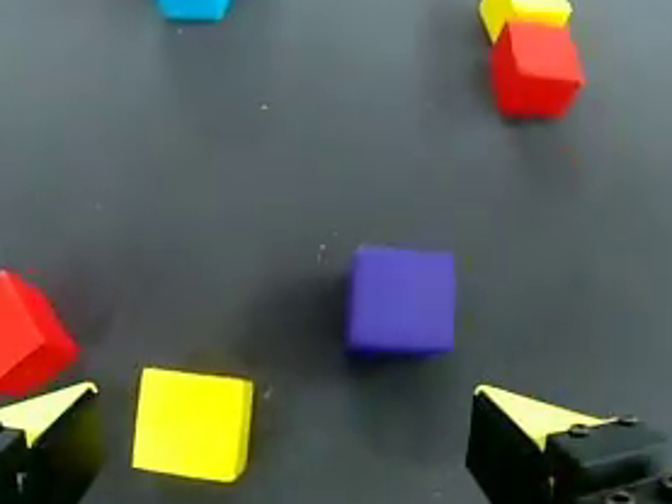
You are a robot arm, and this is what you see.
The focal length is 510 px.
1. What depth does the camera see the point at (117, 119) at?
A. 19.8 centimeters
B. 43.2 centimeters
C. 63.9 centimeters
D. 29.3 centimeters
A.
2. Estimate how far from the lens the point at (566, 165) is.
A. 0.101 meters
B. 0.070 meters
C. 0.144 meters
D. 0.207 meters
D.
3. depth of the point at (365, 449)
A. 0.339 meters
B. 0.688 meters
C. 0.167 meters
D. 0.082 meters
C.
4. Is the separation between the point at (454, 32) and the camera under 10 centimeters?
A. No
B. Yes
A.
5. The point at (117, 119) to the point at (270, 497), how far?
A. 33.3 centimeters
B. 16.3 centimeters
B.
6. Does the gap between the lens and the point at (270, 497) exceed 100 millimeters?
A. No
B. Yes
B.
